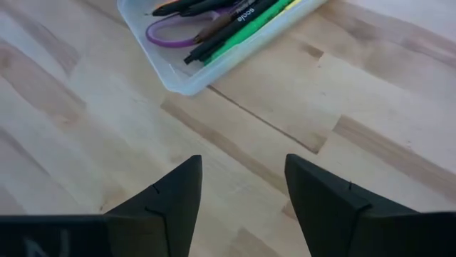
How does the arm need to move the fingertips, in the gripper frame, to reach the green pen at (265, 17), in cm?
Right 3 cm, up 8 cm, forward 15 cm
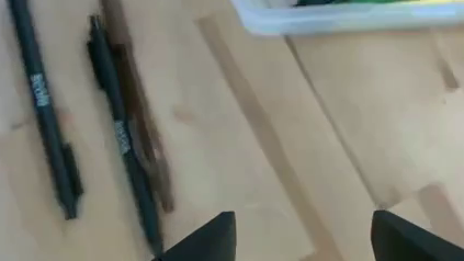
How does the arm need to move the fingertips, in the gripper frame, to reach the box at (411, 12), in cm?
Right 6 cm, up 7 cm, forward 12 cm
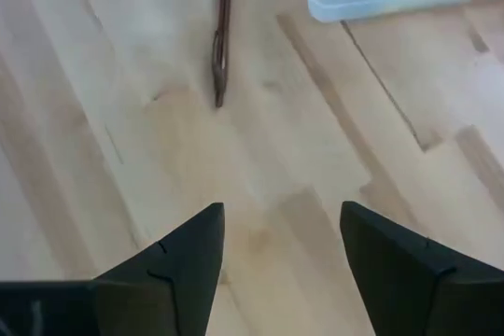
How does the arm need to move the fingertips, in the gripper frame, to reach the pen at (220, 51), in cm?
Left 4 cm, up 6 cm, forward 17 cm
